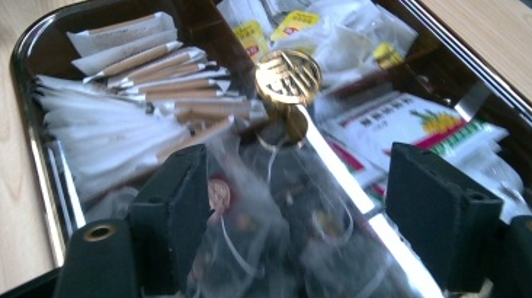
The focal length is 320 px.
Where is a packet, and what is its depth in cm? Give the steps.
Pixel: (90, 41)
Edge pixels: (74, 45), (173, 22)
Apparent size = sqrt((173 - 74)**2 + (45 - 22)**2) = 102 px
Physical size ~ 6.5 cm
Distance = focal length * physical size / apparent size = 320 * 6.5 / 102 = 20.4 cm
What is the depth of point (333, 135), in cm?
20.1
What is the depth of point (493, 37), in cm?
29.8
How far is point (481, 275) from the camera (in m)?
0.071
